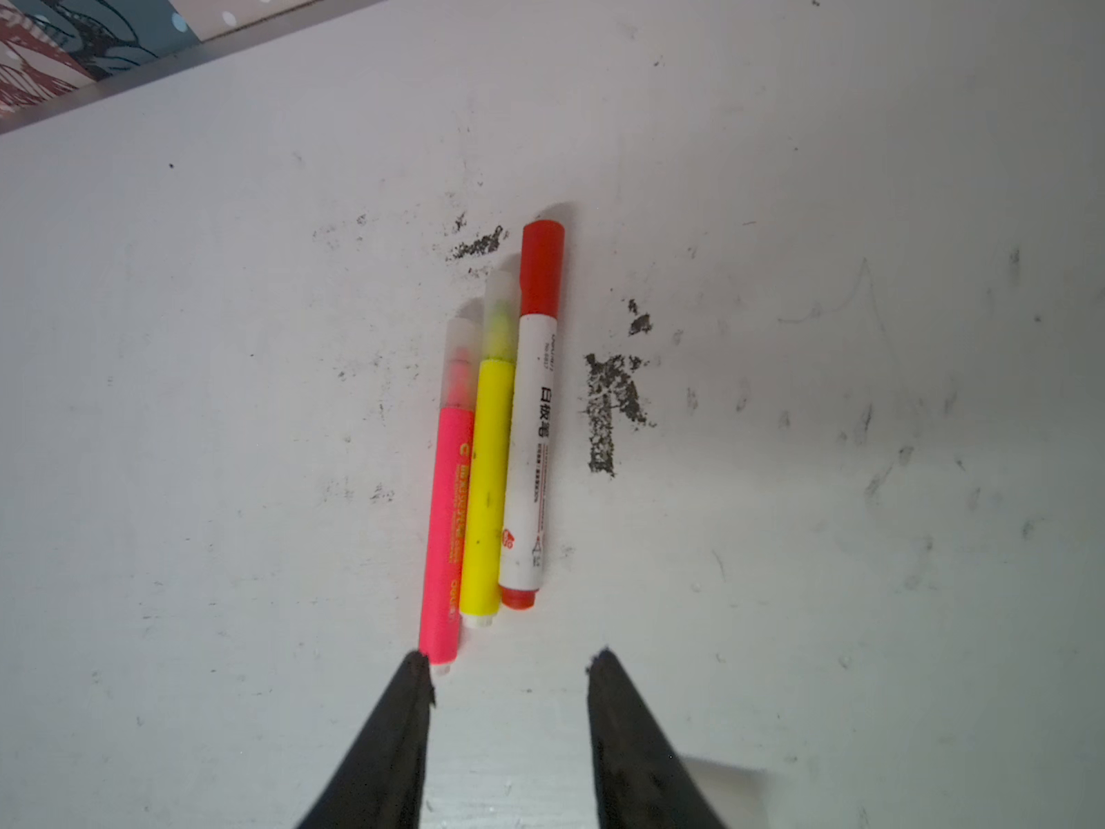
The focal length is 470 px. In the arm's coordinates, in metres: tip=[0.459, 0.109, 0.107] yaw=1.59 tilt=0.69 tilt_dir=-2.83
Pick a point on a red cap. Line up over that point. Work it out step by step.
Red cap: at (545, 234)
Where the gripper would land: (560, 590)
Gap right in the picture ≈ 0.000 m
Gap up in the picture ≈ 0.133 m
Picture right, in the arm's axes = (cos(yaw), sin(yaw)) = (cos(1.59), sin(1.59)) = (-0.019, 1.000)
Picture up, in the arm's axes = (-sin(yaw), cos(yaw)) = (-1.000, -0.019)
Move = gap right × picture right + gap up × picture up = 0.000 × (-0.019, 1.000) + 0.133 × (-1.000, -0.019) = (-0.133, -0.003) m
Target = tip + move = (0.459, 0.109) + (-0.133, -0.003) = (0.326, 0.106) m
Length of the move = √((-0.133)² + (-0.003)²) = 0.133 m
Lined up before moving (within 0.02 m)? 0.133 ≥ 0.02, so no
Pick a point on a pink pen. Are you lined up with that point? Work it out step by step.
Pink pen: at (439, 617)
Where the gripper would land: (560, 590)
Gap right in the picture ≈ -0.045 m
Gap up in the picture ≈ -0.009 m
Picture right, in the arm's axes = (cos(yaw), sin(yaw)) = (cos(1.59), sin(1.59)) = (-0.019, 1.000)
Picture up, in the arm's axes = (-sin(yaw), cos(yaw)) = (-1.000, -0.019)
Move = gap right × picture right + gap up × picture up = -0.045 × (-0.019, 1.000) + (-0.009) × (-1.000, -0.019) = (0.010, -0.045) m
Target = tip + move = (0.459, 0.109) + (0.010, -0.045) = (0.469, 0.064) m
Length of the move = √(0.010² + (-0.045)²) = 0.046 m
Lined up (within 0.02 m)? 0.046 ≥ 0.02, so no
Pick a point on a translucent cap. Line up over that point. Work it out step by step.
Translucent cap: at (463, 329)
Where the gripper would land: (560, 590)
Gap right in the picture ≈ -0.037 m
Gap up in the picture ≈ 0.100 m
Picture right, in the arm's axes = (cos(yaw), sin(yaw)) = (cos(1.59), sin(1.59)) = (-0.019, 1.000)
Picture up, in the arm's axes = (-sin(yaw), cos(yaw)) = (-1.000, -0.019)
Move = gap right × picture right + gap up × picture up = -0.037 × (-0.019, 1.000) + 0.100 × (-1.000, -0.019) = (-0.099, -0.039) m
Target = tip + move = (0.459, 0.109) + (-0.099, -0.039) = (0.360, 0.070) m
Length of the move = √((-0.099)² + (-0.039)²) = 0.106 m
Lined up before moving (within 0.02 m)? 0.106 ≥ 0.02, so no
